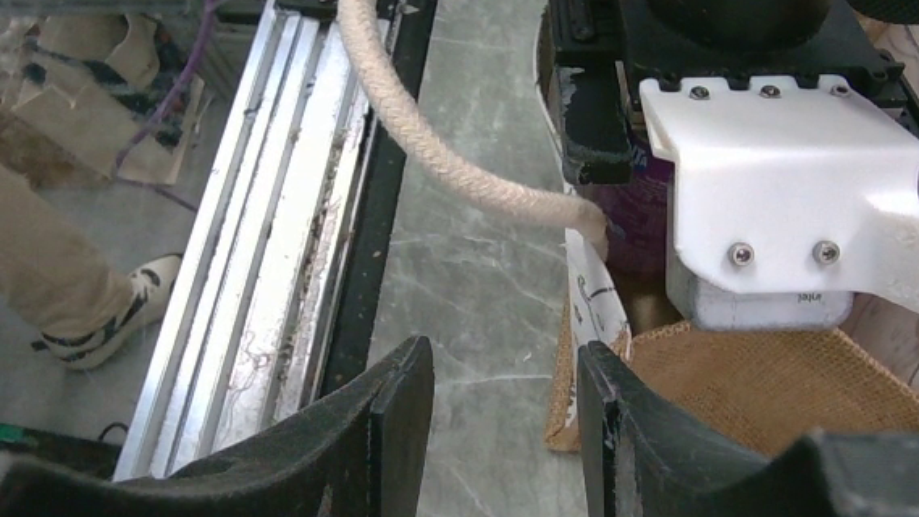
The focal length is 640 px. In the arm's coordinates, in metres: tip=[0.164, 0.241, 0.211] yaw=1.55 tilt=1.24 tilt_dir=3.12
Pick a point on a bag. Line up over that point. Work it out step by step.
Bag: at (902, 388)
Going straight down, the gripper lands at: (521, 441)
Error right in the image ≈ 0.118 m
Error up in the image ≈ -0.001 m
Image right, in the arm's axes = (cos(yaw), sin(yaw)) = (cos(1.55), sin(1.55)) = (0.021, 1.000)
Image up, in the arm's axes = (-sin(yaw), cos(yaw)) = (-1.000, 0.021)
Move = error right × image right + error up × image up = 0.118 × (0.021, 1.000) + (-0.001) × (-1.000, 0.021) = (0.003, 0.118) m
Target = tip + move = (0.164, 0.241) + (0.003, 0.118) = (0.167, 0.359) m
Length of the move = √(0.003² + 0.118²) = 0.118 m
Lined up to begin with (within 0.02 m)? 0.118 ≥ 0.02, so no
